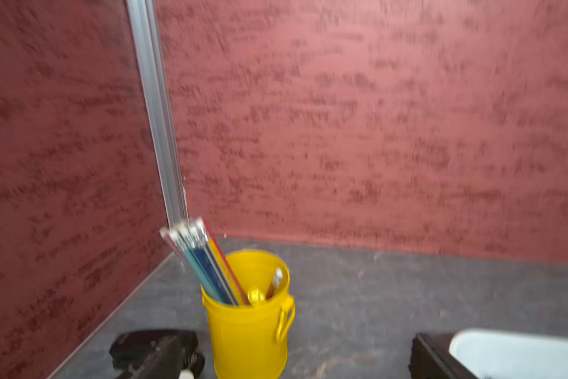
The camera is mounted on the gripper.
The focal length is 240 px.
which direction should the gripper slide sideways so it gets closer to the yellow pencil cup at <251, 331>?
left
If the gripper wants to steer clear of the storage box at <545, 350>, which way should it move laterally?
left
